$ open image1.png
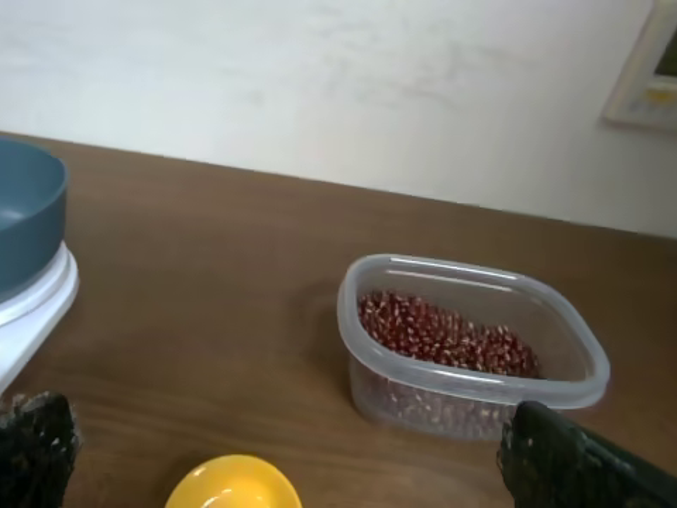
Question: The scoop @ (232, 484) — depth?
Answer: 0.219 metres

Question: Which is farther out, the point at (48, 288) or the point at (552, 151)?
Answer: The point at (552, 151)

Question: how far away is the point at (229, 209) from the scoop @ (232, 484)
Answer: 0.346 metres

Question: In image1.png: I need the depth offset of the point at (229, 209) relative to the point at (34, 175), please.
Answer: 0.184 metres

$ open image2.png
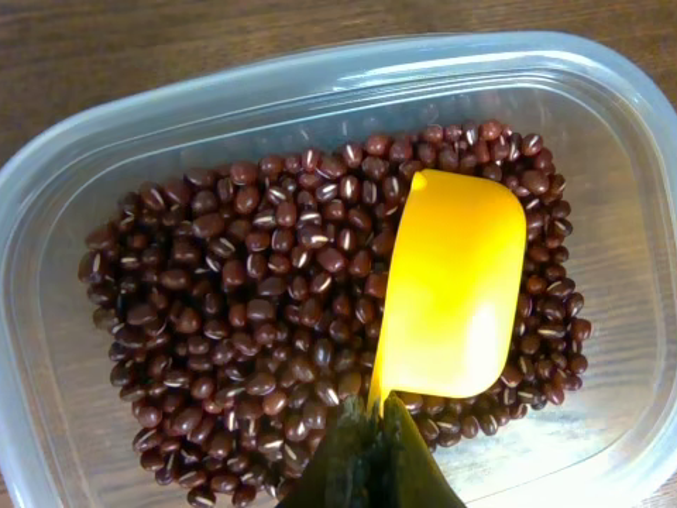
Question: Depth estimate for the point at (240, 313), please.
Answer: 0.121 metres

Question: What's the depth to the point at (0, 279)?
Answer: 0.093 metres

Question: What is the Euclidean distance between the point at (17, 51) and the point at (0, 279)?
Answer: 0.109 metres

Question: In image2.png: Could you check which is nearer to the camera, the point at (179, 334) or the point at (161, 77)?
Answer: The point at (179, 334)

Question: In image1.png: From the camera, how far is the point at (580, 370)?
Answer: 0.293 metres

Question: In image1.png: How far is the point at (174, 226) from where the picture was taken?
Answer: 0.465 metres

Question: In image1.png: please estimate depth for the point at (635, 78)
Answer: 0.547 metres

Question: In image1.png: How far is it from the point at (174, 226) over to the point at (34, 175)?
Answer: 0.151 metres

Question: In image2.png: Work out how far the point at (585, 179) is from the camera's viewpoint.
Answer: 0.175 metres

